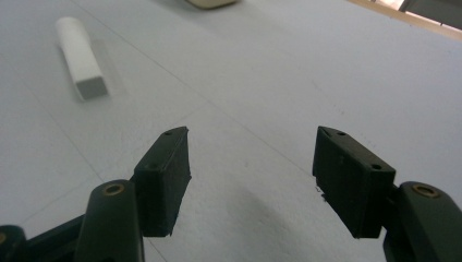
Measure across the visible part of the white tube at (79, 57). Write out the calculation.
Physical size ≈ 2.0 cm
Edge pixels: (67, 62), (93, 52)
Size in the image = √((93 - 67)² + (62 - 52)²) = 28 px
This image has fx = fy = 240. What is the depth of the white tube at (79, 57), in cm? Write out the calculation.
Depth = focal length × physical size / size in the image = 240 × 2.0 / 28 = 17.1 cm
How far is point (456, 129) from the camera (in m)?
0.191
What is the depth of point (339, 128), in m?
0.181
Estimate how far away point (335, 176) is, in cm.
8.3
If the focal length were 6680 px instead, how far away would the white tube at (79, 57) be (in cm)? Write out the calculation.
Depth = focal length × physical size / size in the image = 6680 × 2.0 / 28 = 477.1 cm
